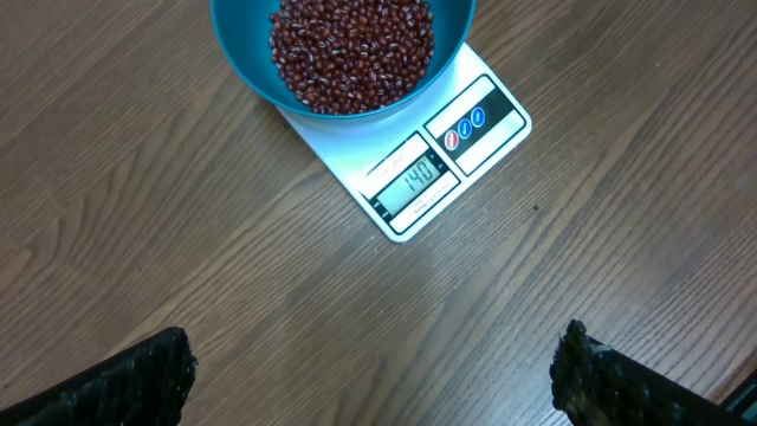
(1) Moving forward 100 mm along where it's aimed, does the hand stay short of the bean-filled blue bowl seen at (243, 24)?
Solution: Yes
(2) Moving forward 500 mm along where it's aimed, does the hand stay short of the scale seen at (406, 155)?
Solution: No
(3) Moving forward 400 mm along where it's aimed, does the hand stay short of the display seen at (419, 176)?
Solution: No
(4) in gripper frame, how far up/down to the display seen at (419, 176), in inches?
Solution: Down: 1.5 in
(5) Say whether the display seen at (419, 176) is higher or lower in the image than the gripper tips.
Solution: Higher
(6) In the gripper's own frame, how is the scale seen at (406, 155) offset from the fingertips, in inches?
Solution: Right: 0.9 in; down: 0.9 in; forward: 9.1 in
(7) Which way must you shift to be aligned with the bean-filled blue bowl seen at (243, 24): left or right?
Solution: Left
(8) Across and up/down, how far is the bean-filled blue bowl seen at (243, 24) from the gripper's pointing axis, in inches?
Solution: Left: 3.8 in; up: 2.9 in
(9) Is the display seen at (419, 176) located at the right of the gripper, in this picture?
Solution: Yes
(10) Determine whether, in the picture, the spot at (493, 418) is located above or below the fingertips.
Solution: Below
